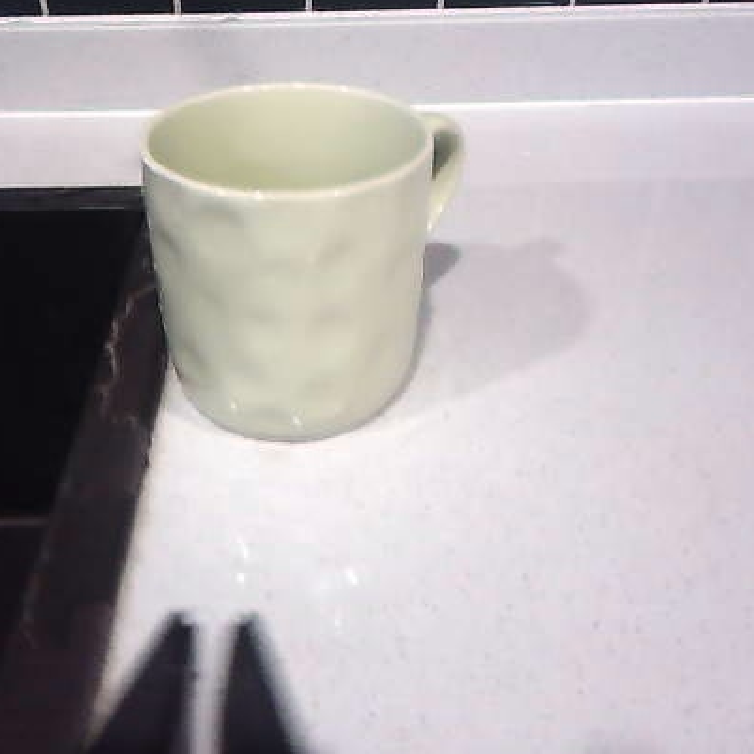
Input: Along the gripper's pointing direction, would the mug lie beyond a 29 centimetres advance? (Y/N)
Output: N
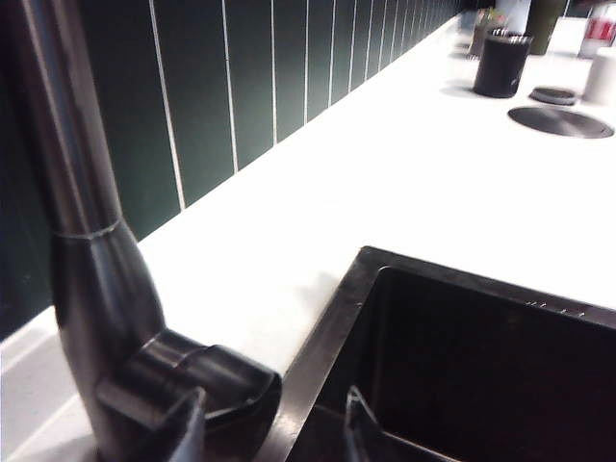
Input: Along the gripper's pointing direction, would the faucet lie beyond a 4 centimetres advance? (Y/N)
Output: Y
